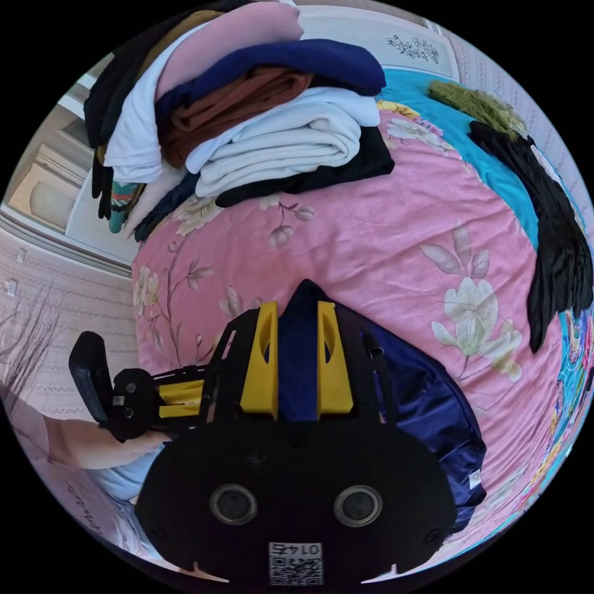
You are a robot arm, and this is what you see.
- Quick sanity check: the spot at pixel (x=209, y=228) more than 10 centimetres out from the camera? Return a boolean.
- true
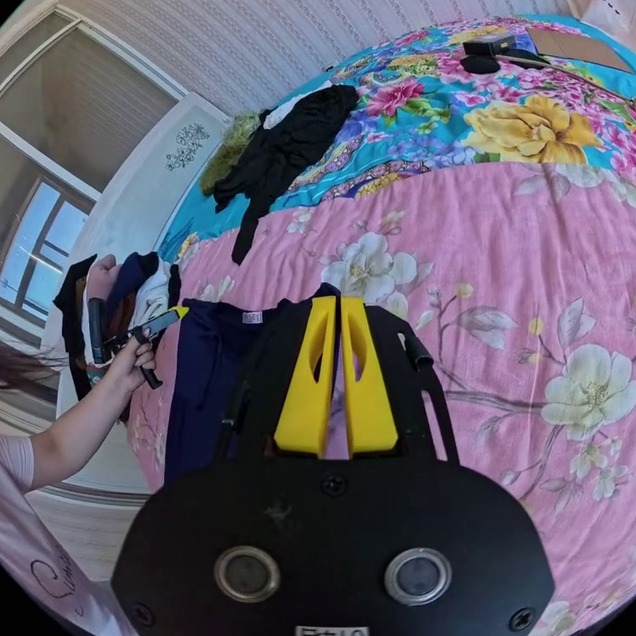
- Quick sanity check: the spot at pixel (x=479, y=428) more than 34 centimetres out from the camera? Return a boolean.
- false
